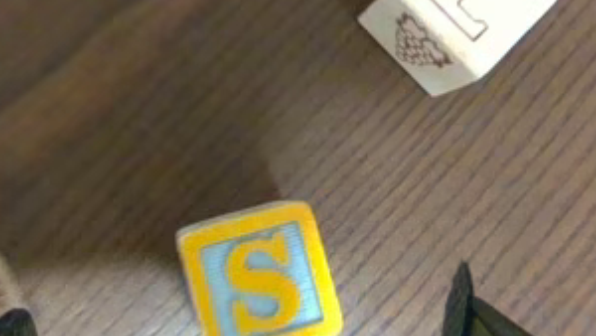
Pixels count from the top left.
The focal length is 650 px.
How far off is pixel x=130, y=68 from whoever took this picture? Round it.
The depth is 17 cm.
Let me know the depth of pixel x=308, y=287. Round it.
It's about 14 cm away.
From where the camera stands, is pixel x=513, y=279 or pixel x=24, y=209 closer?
That would be pixel x=24, y=209.
